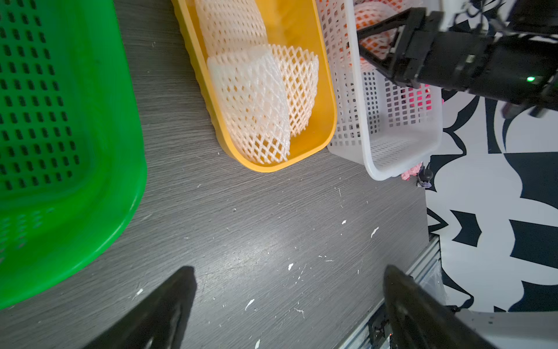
Q: My fingers vs the green basket seen at (60, 120): how far apart, left to right? Measure in centimeters.
A: left by 18.8 cm
Q: what's the forward distance to the green basket seen at (60, 120) from the fingertips along the gripper's pointing direction
Measure in centimeters.
A: 10.1 cm
Q: In the wrist cam, what up/down offset separates the end effector's pointing axis from the green basket seen at (60, 120)? Measure in centimeters.
A: up by 4.8 cm
